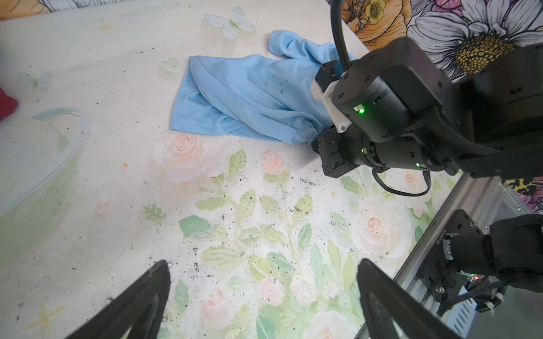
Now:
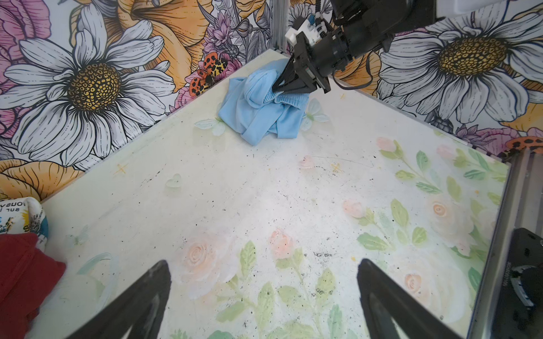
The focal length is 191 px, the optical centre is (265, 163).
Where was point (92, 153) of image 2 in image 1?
out of view
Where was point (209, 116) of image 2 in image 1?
[222, 14]
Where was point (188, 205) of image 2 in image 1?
[182, 94]
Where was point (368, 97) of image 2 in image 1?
hidden
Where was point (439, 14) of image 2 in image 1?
moved
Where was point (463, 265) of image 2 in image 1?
[414, 222]
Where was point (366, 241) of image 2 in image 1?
[347, 183]
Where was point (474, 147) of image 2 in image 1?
hidden
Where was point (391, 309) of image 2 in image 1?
on the gripper
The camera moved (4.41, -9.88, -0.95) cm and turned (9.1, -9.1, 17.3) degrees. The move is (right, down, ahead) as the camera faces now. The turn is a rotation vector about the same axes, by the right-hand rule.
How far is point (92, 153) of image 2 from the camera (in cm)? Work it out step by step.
In image 1: out of view, so can't triangulate
Estimated depth: about 45.1 cm
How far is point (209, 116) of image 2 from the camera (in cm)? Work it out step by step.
In image 1: (222, 14)
Lens distortion: small, but non-square pixels can throw off triangulation
Estimated depth: about 51.7 cm
